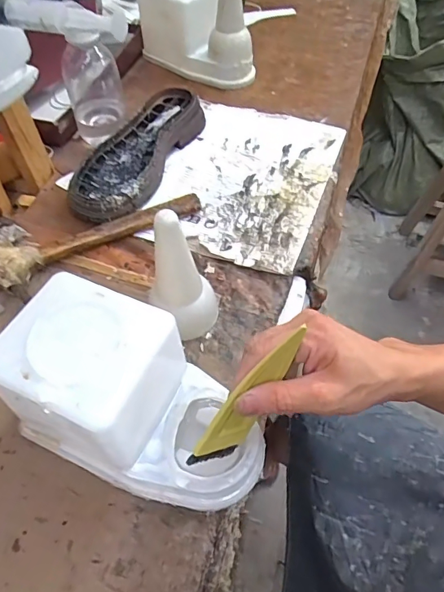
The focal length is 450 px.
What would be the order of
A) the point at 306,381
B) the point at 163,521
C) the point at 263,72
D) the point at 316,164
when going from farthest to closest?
the point at 263,72
the point at 316,164
the point at 163,521
the point at 306,381

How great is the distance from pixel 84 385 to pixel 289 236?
30.4 cm

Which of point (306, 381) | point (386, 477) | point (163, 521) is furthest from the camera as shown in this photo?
point (386, 477)

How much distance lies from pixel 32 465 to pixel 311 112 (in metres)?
0.585

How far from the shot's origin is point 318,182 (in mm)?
578

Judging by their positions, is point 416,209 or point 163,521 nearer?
point 163,521

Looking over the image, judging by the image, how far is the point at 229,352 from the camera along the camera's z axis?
441 millimetres

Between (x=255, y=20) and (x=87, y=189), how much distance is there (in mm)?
555

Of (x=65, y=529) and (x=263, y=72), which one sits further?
(x=263, y=72)

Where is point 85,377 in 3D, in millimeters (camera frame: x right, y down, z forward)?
(-89, 53, 298)

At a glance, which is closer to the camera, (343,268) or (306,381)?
(306,381)

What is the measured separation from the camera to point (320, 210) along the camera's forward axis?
546 mm

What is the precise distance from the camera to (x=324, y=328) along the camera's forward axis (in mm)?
300

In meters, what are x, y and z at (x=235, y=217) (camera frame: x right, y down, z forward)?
(0.017, -0.095, 0.542)

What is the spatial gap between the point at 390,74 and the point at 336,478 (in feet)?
3.517

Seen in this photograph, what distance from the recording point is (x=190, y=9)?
0.666 meters

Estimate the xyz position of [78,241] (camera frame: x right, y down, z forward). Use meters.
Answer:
(-0.159, -0.061, 0.503)

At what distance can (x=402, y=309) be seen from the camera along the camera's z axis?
4.213 ft

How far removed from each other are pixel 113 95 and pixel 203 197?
0.655 ft

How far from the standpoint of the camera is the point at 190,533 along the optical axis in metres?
0.348

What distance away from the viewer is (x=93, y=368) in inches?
11.86

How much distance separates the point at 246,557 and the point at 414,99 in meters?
1.222

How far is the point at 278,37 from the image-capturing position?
0.825 meters
